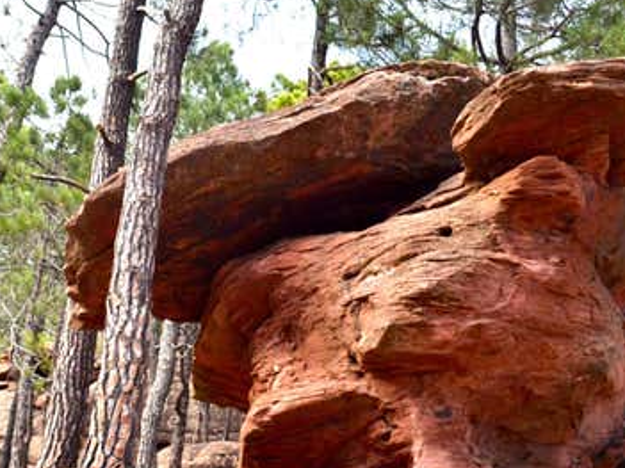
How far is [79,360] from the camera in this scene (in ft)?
25.9

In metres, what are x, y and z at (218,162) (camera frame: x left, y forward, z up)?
(0.78, 6.62, 0.59)

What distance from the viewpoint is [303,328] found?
6.20 m

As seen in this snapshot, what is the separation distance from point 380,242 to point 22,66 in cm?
757

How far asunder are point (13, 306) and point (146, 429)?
300cm

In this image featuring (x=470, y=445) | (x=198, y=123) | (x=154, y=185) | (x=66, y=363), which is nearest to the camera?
(x=470, y=445)

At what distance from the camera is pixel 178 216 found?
22.5 feet

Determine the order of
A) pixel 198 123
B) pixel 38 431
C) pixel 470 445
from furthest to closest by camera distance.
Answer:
pixel 38 431 > pixel 198 123 > pixel 470 445

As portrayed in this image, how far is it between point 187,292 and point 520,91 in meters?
3.49

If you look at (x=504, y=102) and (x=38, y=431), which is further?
(x=38, y=431)

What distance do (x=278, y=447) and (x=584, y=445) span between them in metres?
2.06

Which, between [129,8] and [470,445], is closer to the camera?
[470,445]

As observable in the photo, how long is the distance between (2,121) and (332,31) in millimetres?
4867

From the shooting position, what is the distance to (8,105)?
10.2 metres

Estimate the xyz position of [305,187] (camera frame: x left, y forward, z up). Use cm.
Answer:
(6, 681, 39)

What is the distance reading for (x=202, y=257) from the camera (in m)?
7.18

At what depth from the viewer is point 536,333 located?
5.45m

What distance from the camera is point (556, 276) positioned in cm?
560

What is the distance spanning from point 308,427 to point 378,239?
4.77 ft

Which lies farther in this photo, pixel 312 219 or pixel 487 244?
pixel 312 219

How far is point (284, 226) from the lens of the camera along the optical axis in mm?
7077

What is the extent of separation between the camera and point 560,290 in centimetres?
560

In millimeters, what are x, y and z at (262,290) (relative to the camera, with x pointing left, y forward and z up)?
(410, 6620, -466)
